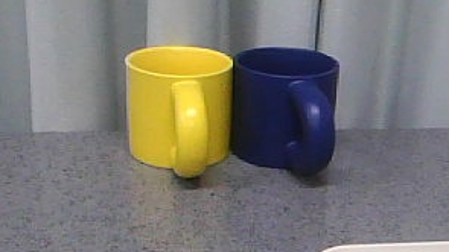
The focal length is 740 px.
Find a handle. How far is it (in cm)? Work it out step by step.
Pixel: (309, 152)
Edges: (310, 81), (310, 173)
Span in the image = 173 - 81 = 92 px
Physical span ≈ 7.4 cm
Distance = focal length * physical span / span in the image = 740 * 7.4 / 92 = 59.5 cm
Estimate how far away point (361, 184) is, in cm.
60.9
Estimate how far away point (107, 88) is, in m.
0.69
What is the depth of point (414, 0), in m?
0.68
